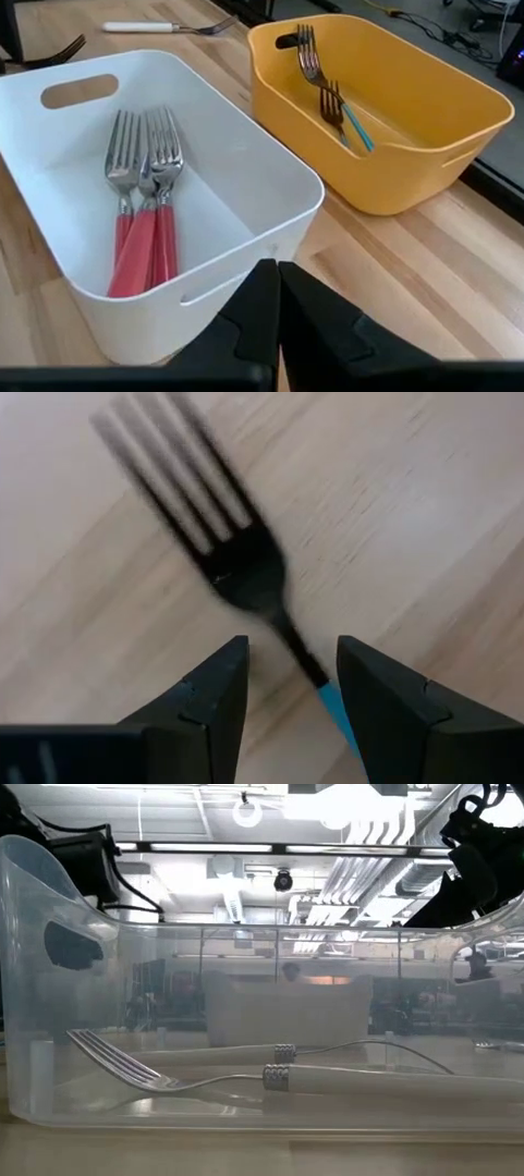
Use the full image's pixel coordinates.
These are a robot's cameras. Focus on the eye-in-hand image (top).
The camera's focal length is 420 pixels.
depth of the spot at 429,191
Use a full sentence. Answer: The distance from the camera to the spot at 429,191 is 342 mm.
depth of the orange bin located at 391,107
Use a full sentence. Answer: The distance from the camera to the orange bin located at 391,107 is 425 mm.
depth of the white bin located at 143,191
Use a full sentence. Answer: The distance from the camera to the white bin located at 143,191 is 311 mm.
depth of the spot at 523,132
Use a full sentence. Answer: The distance from the camera to the spot at 523,132 is 2248 mm.
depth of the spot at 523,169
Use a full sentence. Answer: The distance from the camera to the spot at 523,169 is 2005 mm.
